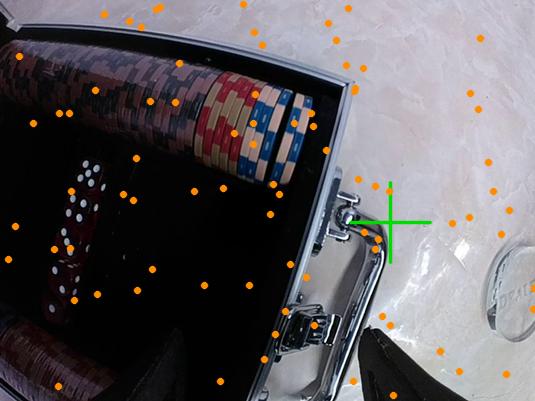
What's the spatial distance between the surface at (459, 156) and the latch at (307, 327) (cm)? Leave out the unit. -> 12.6
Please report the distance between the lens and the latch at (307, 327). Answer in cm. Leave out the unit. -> 10.2
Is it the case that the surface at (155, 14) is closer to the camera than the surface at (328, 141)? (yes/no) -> No
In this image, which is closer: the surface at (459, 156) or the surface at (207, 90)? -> surface at (207, 90)
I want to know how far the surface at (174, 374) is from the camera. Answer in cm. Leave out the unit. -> 7.5
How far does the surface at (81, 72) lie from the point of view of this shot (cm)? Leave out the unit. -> 9.8
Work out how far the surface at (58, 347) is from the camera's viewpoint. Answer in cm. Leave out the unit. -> 10.2
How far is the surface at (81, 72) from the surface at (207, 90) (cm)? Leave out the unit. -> 5.8
